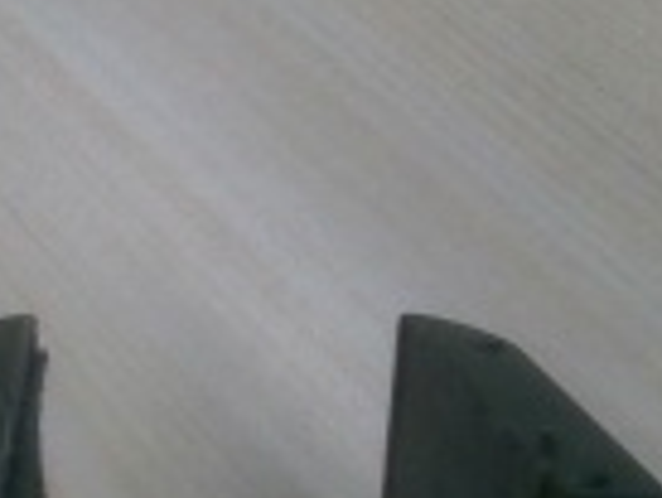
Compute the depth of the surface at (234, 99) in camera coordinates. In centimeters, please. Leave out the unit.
16

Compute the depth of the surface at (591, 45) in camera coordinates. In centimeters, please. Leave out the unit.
17

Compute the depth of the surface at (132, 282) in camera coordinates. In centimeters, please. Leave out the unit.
15

